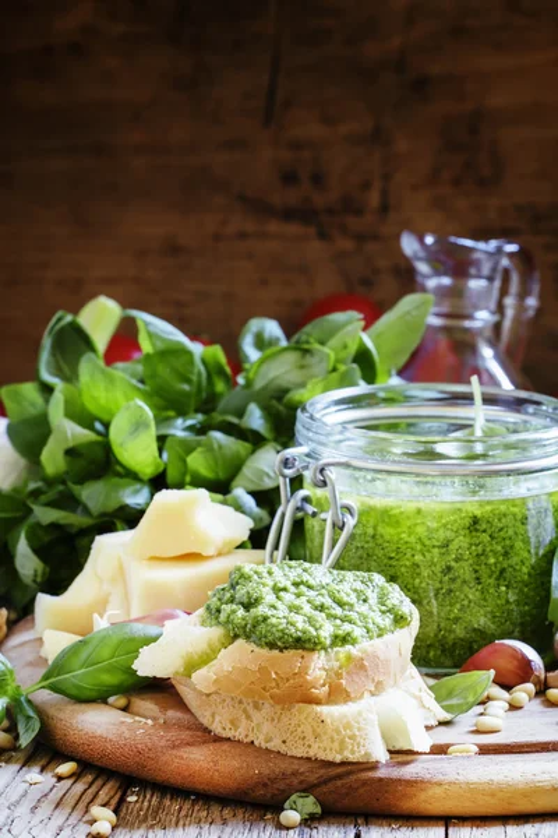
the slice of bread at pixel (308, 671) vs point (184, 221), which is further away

When the slice of bread at pixel (308, 671) and point (184, 221) are compared by camera distance, the farther is point (184, 221).

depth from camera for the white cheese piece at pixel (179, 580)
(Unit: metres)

Seen from the camera, the white cheese piece at pixel (179, 580) lies at a depth of 0.628 metres.

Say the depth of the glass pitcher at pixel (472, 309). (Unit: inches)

The depth of the glass pitcher at pixel (472, 309) is 32.5 inches.

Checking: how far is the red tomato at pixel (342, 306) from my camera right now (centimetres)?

The depth of the red tomato at pixel (342, 306) is 91.4 centimetres.

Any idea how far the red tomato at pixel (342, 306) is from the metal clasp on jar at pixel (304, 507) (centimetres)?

distance from the red tomato at pixel (342, 306) to the metal clasp on jar at pixel (304, 507) is roughly 28.7 centimetres

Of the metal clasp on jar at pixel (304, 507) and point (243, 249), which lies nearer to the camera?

Looking at the metal clasp on jar at pixel (304, 507) and point (243, 249), the camera sits closer to the metal clasp on jar at pixel (304, 507).

